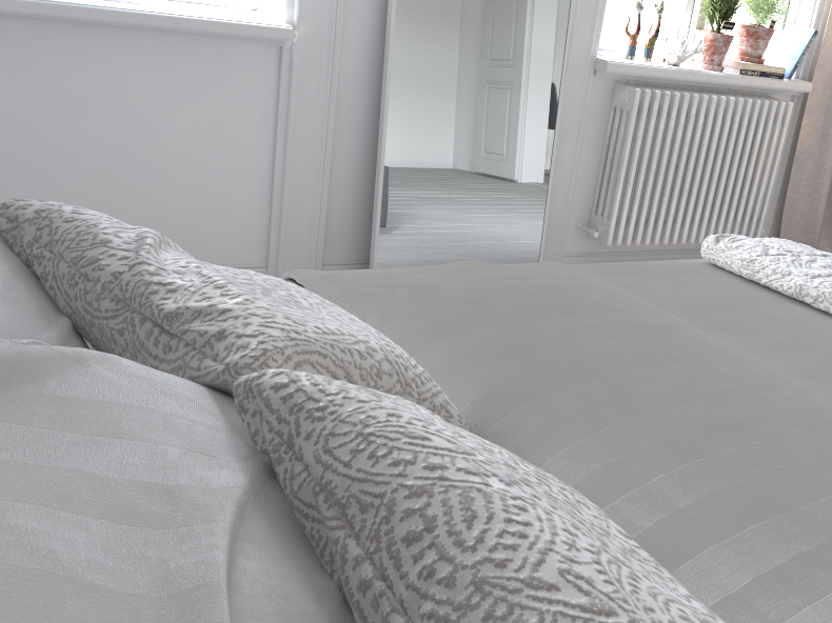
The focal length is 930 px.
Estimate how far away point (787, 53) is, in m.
3.804
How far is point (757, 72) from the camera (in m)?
3.772
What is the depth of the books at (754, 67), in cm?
376.8
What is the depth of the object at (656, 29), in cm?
344.9
